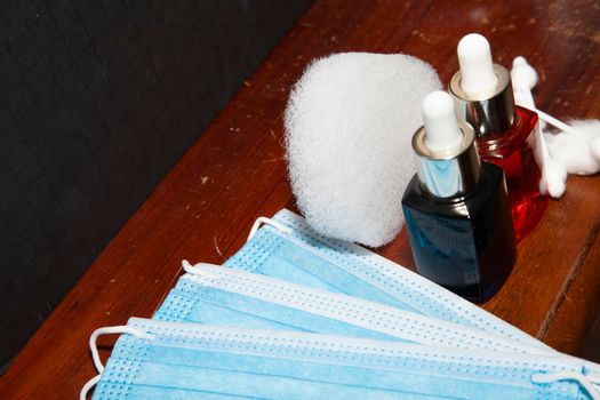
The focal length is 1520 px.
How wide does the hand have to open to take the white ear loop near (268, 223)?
0.3 centimeters.
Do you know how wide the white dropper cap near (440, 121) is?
1.2 centimeters.
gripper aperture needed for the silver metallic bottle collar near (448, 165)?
2.5 centimeters.
